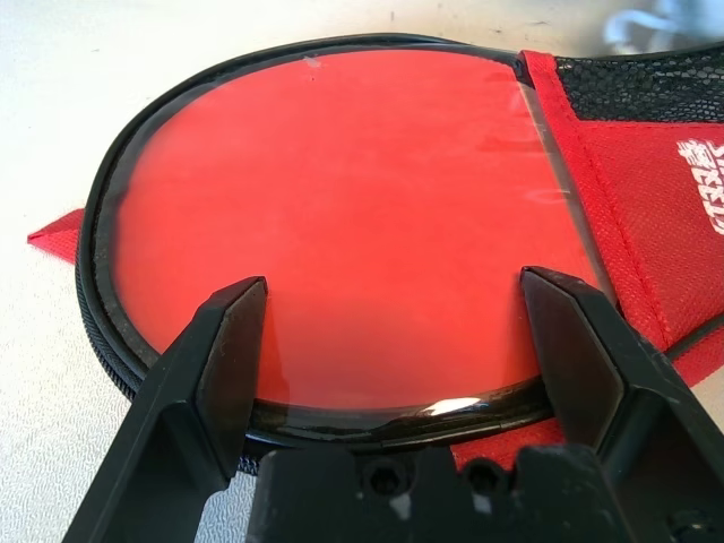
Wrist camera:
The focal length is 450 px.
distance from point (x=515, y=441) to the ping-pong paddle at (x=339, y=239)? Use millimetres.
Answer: 74 millimeters
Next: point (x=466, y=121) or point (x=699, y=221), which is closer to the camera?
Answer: Point (x=699, y=221)
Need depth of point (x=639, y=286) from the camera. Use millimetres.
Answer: 119 millimeters
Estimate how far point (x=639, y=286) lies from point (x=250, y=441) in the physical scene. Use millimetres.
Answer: 108 millimeters
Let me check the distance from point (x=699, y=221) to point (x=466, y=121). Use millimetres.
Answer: 81 millimeters
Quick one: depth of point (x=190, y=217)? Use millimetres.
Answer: 147 millimeters
